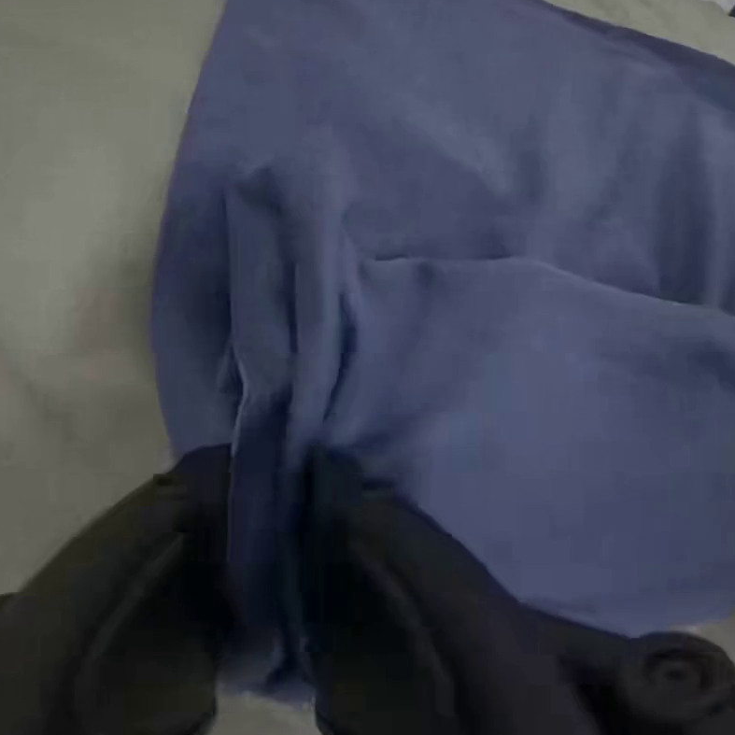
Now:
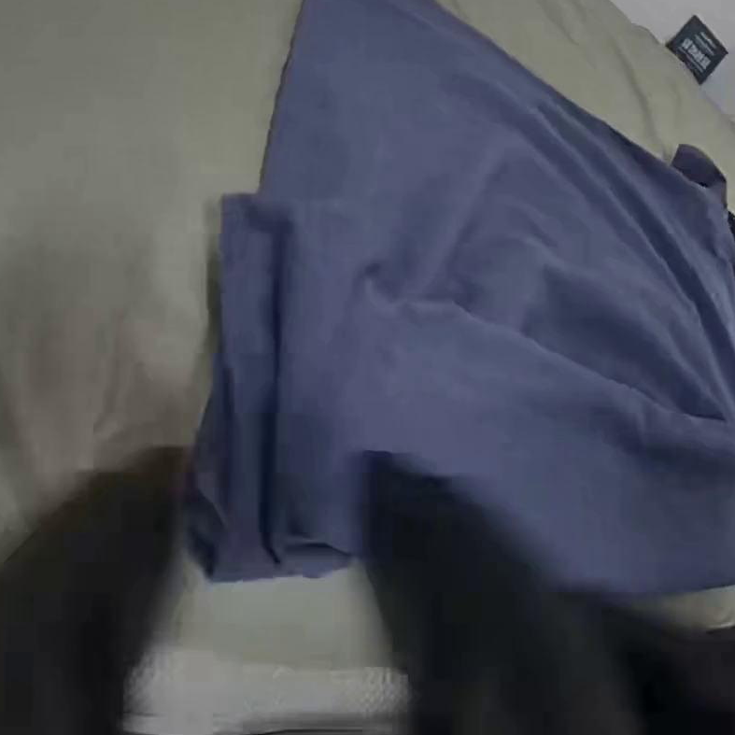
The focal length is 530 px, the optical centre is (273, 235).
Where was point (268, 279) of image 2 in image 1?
moved
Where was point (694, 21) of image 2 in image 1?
out of view
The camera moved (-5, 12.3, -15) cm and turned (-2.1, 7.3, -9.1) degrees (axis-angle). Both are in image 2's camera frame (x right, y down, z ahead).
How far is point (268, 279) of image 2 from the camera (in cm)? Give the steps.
Same point in image 1: it moved, so can't triangulate
Depth ≈ 17.0 cm
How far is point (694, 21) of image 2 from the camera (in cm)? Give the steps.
Same point in image 1: out of view, so can't triangulate
Depth ≈ 98.7 cm
